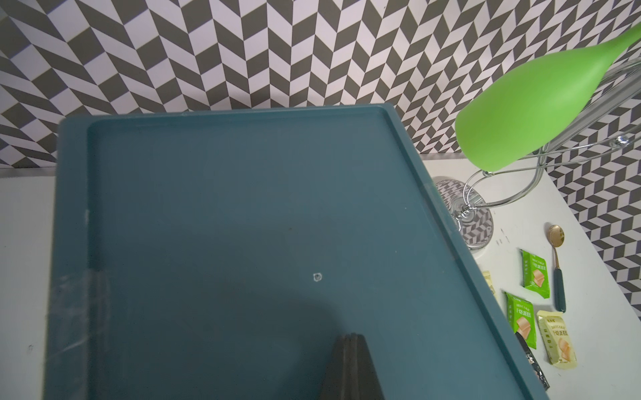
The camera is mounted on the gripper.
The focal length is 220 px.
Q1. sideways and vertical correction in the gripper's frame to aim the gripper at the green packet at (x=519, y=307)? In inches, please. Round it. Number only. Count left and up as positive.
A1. [-12, -9]

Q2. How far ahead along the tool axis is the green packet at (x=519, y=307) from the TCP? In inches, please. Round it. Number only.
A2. 8

